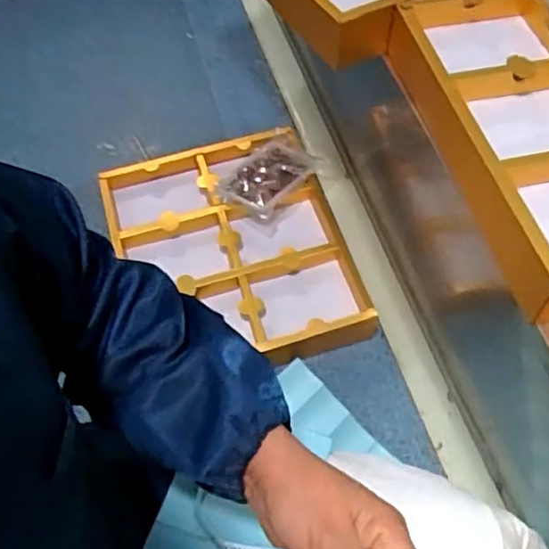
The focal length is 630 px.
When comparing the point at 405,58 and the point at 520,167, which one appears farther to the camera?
the point at 405,58

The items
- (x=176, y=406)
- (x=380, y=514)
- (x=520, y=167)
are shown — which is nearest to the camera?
(x=380, y=514)

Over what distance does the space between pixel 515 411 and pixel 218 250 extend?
1.774 feet

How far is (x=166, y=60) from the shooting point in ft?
4.719

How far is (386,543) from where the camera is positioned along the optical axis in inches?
12.90

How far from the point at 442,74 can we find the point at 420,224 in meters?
0.418

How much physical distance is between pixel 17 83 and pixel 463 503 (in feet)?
4.624

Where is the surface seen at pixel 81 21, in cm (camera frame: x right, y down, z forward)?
(-48.7, -63.9, 160.1)

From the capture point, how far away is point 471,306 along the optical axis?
100.2 cm

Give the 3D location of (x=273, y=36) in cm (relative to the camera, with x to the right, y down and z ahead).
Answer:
(-0.3, -56.8, 150.0)

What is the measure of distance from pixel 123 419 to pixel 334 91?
3.318 ft

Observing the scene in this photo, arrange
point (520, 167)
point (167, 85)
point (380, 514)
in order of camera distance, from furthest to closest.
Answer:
point (167, 85), point (520, 167), point (380, 514)

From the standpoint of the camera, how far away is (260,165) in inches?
45.29

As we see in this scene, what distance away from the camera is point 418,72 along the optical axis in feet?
2.906

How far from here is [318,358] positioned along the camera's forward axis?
1044mm

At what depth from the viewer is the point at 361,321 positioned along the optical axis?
1010mm

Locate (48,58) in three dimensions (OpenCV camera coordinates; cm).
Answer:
(-54.3, -52.0, 152.3)

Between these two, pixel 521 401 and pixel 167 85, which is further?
pixel 167 85

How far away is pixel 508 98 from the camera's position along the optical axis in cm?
77.3

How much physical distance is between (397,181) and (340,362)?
38.2cm

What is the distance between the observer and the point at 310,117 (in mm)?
1458

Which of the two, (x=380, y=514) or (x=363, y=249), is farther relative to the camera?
(x=363, y=249)

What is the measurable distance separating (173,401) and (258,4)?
51.55 inches
